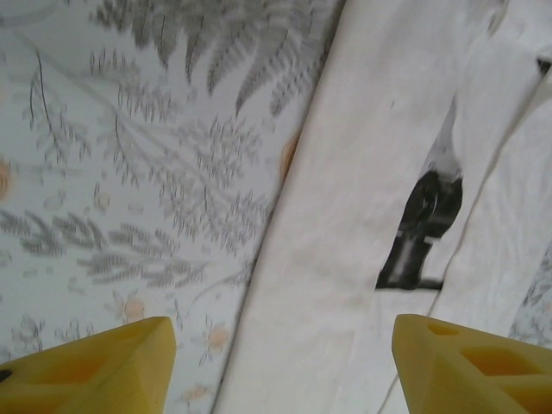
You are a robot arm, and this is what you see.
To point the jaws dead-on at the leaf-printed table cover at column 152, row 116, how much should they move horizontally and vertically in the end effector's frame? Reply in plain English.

Aligning the claw with the leaf-printed table cover at column 152, row 116 in the end effector's frame takes 70 millimetres left and 38 millimetres up.

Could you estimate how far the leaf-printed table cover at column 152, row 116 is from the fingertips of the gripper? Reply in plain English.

The separation between the fingertips and the leaf-printed table cover at column 152, row 116 measures 138 millimetres.

